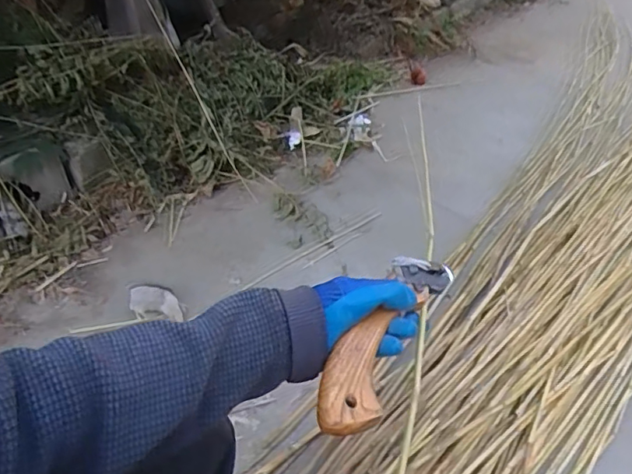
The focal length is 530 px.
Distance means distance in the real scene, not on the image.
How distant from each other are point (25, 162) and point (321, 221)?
72.6 centimetres

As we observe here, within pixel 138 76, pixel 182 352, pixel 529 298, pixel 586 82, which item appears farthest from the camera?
pixel 586 82

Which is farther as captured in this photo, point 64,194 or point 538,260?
point 64,194

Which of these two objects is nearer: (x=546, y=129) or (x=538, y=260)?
(x=538, y=260)

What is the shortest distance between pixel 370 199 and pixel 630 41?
5.116 ft

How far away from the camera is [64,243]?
1.290 m

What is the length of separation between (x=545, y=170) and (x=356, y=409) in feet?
4.487

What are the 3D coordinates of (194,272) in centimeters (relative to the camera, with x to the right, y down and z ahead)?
(-29.6, 8.7, 130.9)

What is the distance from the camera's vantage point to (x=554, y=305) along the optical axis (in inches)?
44.92

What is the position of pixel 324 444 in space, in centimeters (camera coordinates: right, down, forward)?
(1.4, 36.3, 93.7)

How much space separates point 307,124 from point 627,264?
0.967 m

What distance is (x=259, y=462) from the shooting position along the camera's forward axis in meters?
0.941

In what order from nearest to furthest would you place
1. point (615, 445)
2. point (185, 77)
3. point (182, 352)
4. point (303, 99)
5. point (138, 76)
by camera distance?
point (182, 352), point (615, 445), point (138, 76), point (185, 77), point (303, 99)

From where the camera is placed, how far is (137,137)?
1.450 metres

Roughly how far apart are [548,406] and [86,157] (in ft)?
3.909

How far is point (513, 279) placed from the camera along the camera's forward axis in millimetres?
1168

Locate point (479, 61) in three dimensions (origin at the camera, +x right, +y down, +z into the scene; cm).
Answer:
(67.0, -72.3, 218.4)

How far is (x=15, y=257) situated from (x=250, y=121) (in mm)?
721

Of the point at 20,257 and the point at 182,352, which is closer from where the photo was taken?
the point at 182,352

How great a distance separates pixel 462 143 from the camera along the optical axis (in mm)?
1670

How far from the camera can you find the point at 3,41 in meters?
1.216

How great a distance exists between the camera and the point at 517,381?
998mm

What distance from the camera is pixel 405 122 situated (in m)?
1.741
